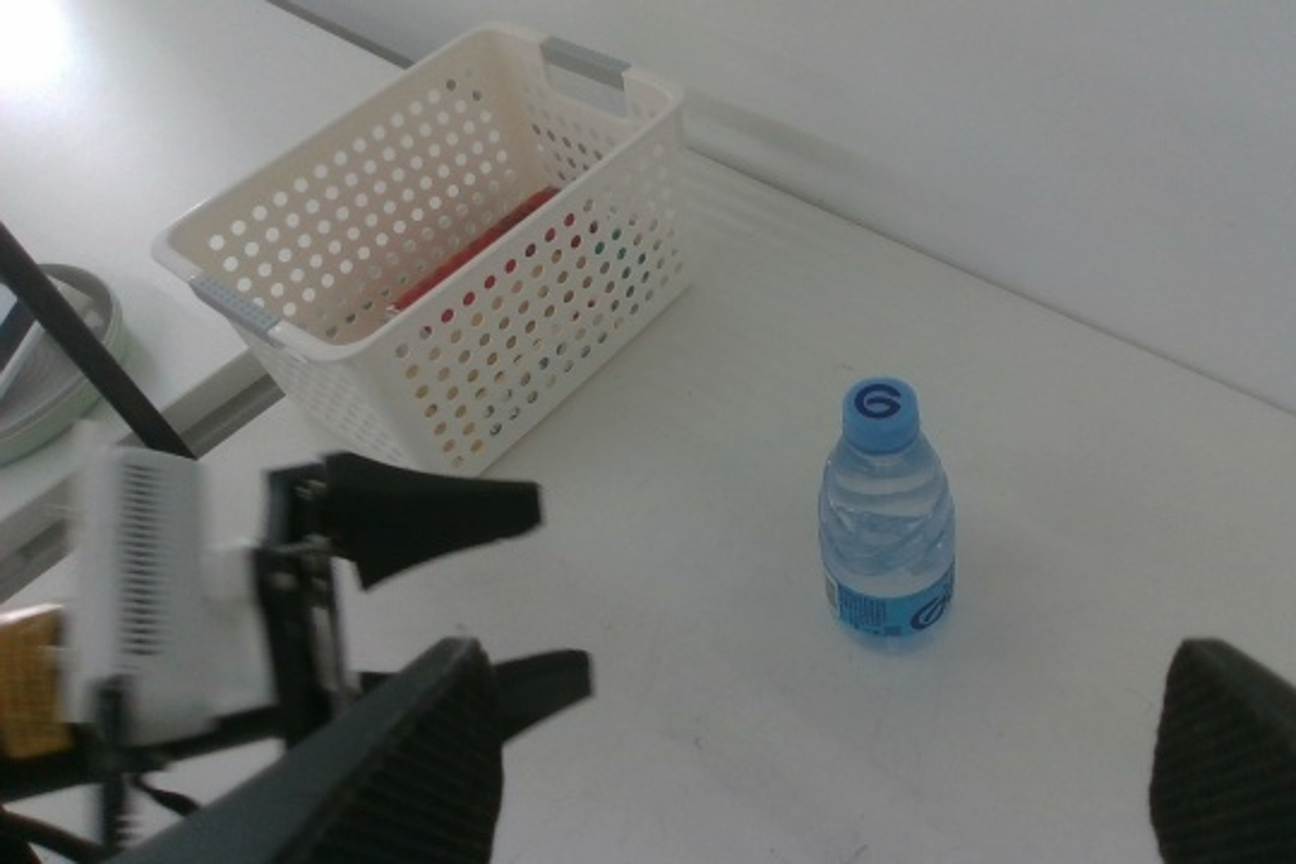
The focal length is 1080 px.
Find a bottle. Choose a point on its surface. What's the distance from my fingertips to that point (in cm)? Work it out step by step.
Where the fingertips would meet: at (828, 718), depth ≈ 11.9 cm
Bottle: at (889, 507), depth ≈ 47.0 cm
Ahead = object depth - fingertip depth = 47.0 - 11.9 = 35.1 cm
Right of the fingertips ≈ 4.6 cm
Down from the fingertips ≈ 0.2 cm
Straight-line distance = √(ahead² + right² + down²) = √(35.1² + 4.6² + 0.2²) = 35.4 cm
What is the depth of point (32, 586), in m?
0.641
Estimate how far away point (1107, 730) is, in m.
0.517
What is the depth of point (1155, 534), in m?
0.580
